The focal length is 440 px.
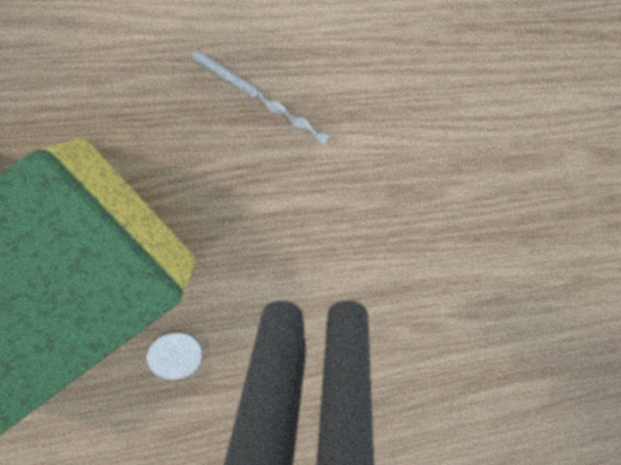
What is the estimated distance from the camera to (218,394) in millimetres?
201

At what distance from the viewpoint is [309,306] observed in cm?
19.3

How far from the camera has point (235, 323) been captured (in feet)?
0.628

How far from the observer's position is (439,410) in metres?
0.219

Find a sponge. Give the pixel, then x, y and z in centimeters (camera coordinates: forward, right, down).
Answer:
(11,302), at (14.2, -8.6, 2.0)

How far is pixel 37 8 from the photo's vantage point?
0.148m

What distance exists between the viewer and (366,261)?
0.190 metres

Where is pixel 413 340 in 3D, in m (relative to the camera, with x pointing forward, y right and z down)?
(0.205, 0.049, 0.050)

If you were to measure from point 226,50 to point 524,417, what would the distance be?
226 mm

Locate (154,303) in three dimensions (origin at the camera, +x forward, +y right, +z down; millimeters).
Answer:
(147, -48, 22)

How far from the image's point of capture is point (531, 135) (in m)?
0.180

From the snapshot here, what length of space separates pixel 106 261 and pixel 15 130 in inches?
2.41

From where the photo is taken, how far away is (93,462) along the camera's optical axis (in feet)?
0.668

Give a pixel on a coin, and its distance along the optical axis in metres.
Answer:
(174, 354), 0.190 metres

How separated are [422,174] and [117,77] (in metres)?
0.121
